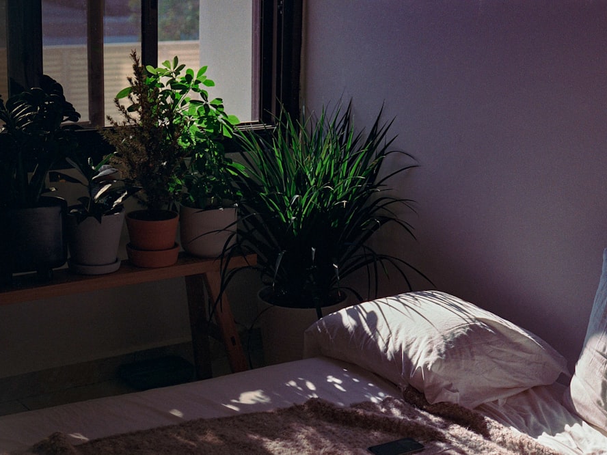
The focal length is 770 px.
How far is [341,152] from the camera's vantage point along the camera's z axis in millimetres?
3020

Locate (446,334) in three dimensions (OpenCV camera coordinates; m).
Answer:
(0.40, 0.30, 2.17)

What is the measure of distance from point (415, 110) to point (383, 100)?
0.20m

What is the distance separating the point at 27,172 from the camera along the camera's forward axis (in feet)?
7.95

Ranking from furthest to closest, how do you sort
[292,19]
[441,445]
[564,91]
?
1. [292,19]
2. [564,91]
3. [441,445]

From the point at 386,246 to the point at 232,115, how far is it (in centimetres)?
85

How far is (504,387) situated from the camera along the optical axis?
7.04ft

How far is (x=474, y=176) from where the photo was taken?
8.78 feet

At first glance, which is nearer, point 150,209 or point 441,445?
point 441,445

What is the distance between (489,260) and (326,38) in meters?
1.28

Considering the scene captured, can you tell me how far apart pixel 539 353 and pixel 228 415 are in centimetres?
90

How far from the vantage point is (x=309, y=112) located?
3488 mm

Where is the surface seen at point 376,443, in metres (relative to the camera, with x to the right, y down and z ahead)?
(0.18, 0.53, 1.89)

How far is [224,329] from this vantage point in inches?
114

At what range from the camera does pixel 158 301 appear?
3275mm

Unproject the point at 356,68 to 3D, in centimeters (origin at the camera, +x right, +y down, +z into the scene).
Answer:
(22, -66, 319)

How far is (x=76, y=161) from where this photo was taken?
2566 mm

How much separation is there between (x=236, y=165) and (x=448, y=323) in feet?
3.64

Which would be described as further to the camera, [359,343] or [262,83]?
[262,83]

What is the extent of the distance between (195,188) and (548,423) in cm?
144

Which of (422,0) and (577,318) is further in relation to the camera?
(422,0)

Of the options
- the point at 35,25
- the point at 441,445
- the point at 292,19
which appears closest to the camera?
the point at 441,445

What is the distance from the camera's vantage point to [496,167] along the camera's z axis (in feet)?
8.48
